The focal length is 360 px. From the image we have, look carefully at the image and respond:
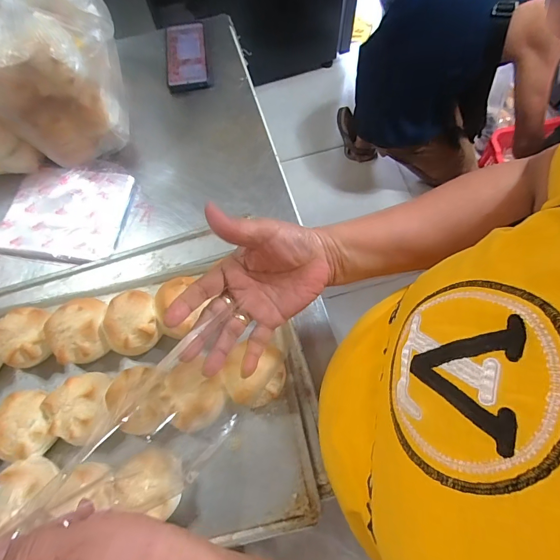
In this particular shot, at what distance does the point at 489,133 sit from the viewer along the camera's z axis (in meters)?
1.366

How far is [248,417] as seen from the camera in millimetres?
445

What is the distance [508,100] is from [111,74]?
138.2 cm

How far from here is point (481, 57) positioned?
939 millimetres

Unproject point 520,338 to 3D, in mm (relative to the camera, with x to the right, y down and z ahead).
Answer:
(114, 28, 172)

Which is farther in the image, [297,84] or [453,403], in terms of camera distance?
[297,84]

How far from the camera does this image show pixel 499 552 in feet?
0.500

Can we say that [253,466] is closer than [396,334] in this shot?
No

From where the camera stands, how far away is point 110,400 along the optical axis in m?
0.411

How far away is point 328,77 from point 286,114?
0.824 feet

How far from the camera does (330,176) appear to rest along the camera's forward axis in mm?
1456

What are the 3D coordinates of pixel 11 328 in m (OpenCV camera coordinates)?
(-0.331, 0.060, 0.449)

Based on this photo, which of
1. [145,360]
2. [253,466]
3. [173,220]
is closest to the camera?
[253,466]

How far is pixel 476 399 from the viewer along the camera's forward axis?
0.582ft

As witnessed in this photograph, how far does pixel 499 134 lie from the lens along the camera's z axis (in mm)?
1226

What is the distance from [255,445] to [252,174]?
1.330 feet

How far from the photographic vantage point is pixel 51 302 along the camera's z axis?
1.638ft

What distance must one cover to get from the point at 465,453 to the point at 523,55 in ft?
3.410

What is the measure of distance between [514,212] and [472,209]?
0.099ft

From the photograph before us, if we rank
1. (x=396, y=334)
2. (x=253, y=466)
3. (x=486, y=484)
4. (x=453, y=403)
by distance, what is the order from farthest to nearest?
(x=253, y=466) → (x=396, y=334) → (x=453, y=403) → (x=486, y=484)

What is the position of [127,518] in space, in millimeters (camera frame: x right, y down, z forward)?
(-96, 150, 230)

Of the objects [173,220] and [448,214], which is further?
[173,220]

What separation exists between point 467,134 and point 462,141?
53mm
